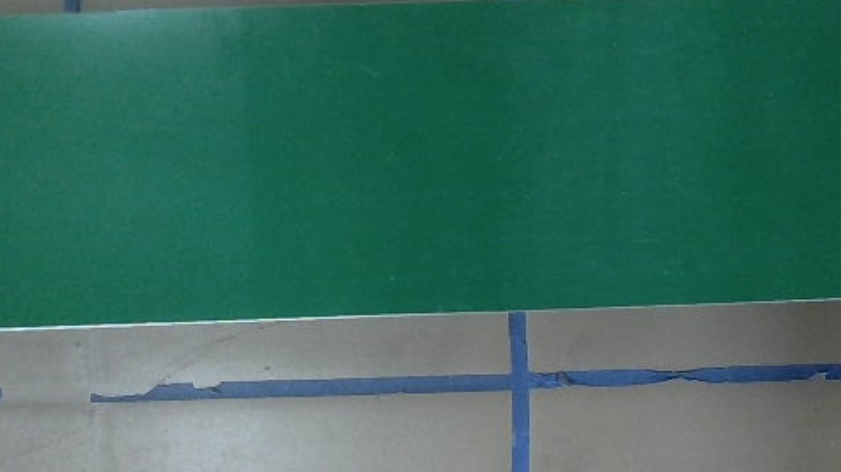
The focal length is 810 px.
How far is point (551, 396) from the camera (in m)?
0.480
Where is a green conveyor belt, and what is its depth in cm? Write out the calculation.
Pixel: (218, 164)
Edge pixels: (485, 3), (496, 309)
Size in the image = √((496 - 485)² + (309 - 3)²) = 306 px
Real size ≈ 14.7 cm
Distance = focal length × real size / size in the image = 810 × 14.7 / 306 = 38.9 cm
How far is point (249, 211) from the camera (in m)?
0.396
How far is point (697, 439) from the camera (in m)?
0.485
